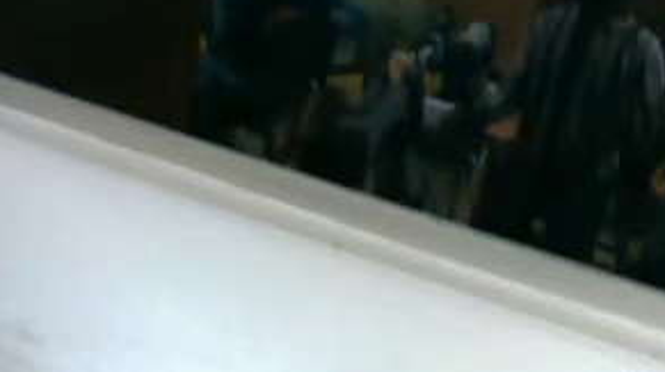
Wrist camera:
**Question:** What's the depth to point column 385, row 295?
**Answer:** Somewhere near 561 millimeters.

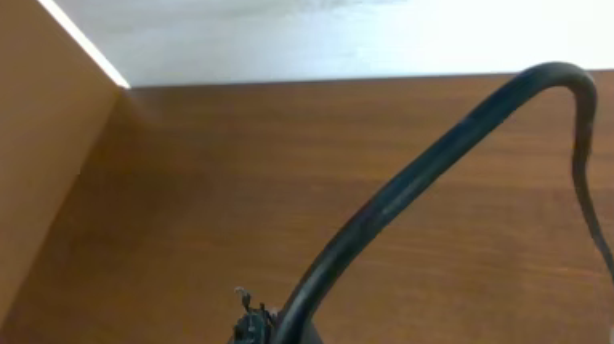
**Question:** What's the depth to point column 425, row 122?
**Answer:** Somewhere near 601 millimeters.

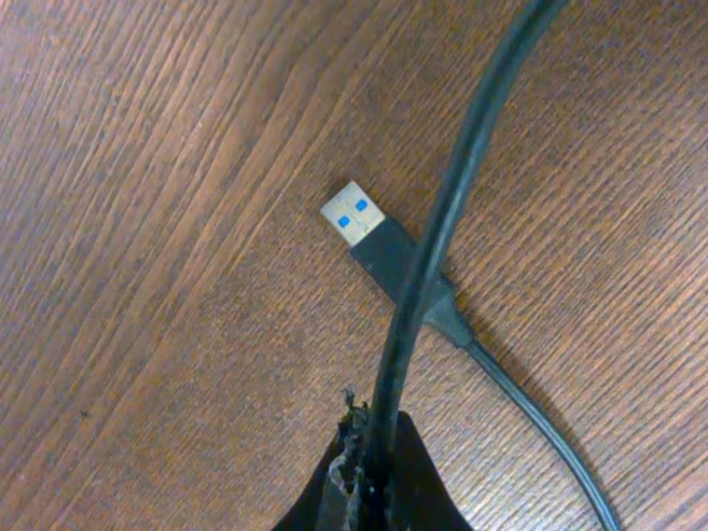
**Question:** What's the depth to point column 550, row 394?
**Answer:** Somewhere near 119 millimeters.

